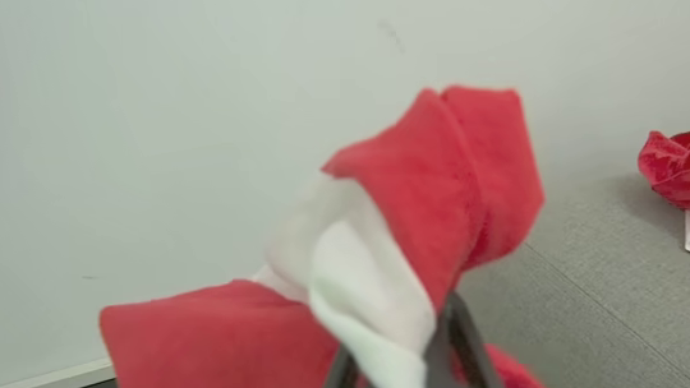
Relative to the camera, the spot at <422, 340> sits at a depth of 88 mm.
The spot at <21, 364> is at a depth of 716 mm.
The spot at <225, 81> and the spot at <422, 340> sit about 612 mm from each other.
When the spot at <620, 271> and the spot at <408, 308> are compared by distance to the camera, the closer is the spot at <408, 308>.
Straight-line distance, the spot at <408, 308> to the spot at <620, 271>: 493 mm.
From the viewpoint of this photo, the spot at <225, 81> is 670 mm away.
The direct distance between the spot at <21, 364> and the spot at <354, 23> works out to 536 mm.
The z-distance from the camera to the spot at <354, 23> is 703 mm.
